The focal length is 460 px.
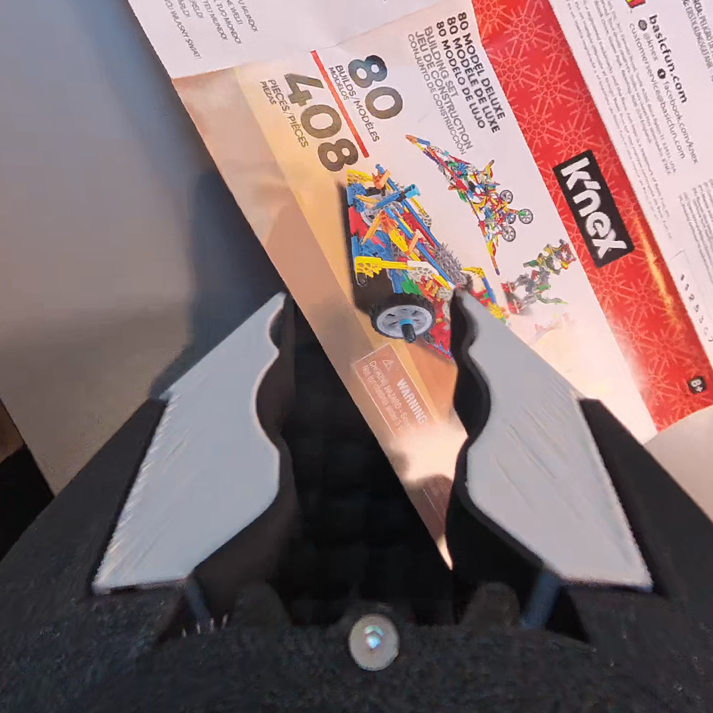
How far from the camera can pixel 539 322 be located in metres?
0.175

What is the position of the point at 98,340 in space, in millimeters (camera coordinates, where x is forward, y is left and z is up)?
(145, 78, 5)

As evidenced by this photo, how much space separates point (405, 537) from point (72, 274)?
130 millimetres

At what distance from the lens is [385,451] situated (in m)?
0.142

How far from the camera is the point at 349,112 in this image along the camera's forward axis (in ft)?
0.515

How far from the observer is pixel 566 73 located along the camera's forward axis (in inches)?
6.84

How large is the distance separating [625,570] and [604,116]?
18.1cm

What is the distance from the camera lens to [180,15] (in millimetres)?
142

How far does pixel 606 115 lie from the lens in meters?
0.178

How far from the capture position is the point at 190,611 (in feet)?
0.209

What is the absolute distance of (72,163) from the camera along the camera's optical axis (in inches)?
5.58

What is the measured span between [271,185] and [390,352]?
64 mm

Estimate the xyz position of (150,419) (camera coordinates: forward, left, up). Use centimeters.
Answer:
(8.9, 3.8, -1.2)

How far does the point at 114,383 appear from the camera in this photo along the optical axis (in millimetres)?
146

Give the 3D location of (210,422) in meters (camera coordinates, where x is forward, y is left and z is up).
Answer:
(0.088, 0.027, -0.012)
